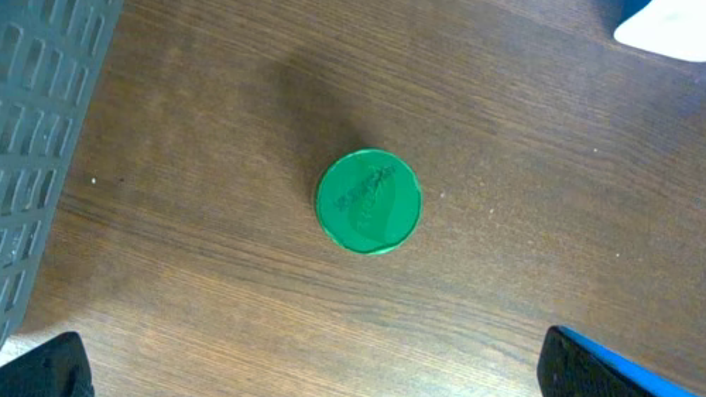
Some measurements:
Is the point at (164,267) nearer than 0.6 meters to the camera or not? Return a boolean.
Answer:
True
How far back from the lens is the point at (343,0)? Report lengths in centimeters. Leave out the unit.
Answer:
36.5
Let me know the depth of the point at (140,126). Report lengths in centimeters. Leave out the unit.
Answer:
34.8
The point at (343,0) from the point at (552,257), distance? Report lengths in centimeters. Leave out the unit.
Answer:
26.9
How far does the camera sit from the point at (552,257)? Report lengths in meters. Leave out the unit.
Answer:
0.389
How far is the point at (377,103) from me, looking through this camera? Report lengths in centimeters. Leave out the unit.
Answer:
36.9
